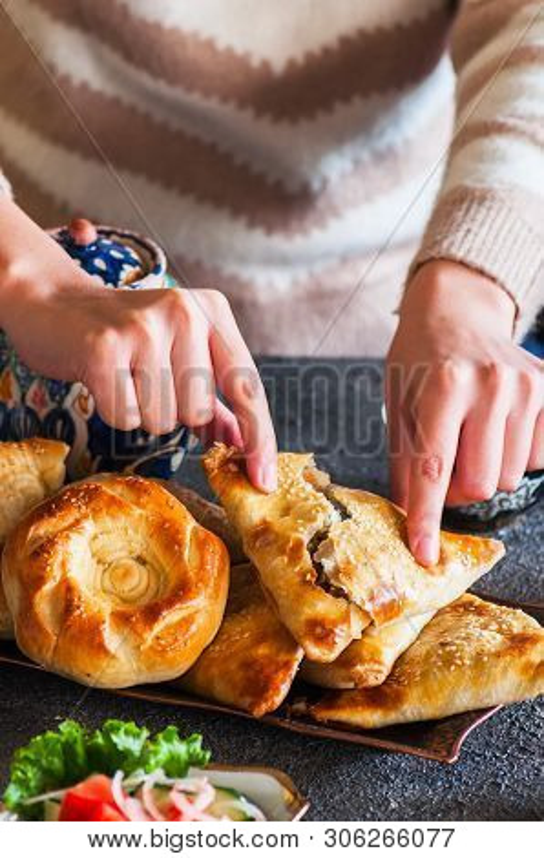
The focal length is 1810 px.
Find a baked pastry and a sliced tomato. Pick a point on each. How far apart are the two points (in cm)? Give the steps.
Baked pastry: pixel (336, 552), depth ≈ 81.4 cm
Sliced tomato: pixel (90, 802), depth ≈ 69.4 cm
Gap in the image plane ≈ 13.2 cm
Depth gap = 81.4 - 69.4 = 12.0 cm
Total distance = √(gap in the image plane² + depth gap²) = √(13.2² + 12.0²) = 17.8 cm
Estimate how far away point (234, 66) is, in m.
1.094
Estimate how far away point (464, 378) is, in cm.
84.6
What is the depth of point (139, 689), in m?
0.797
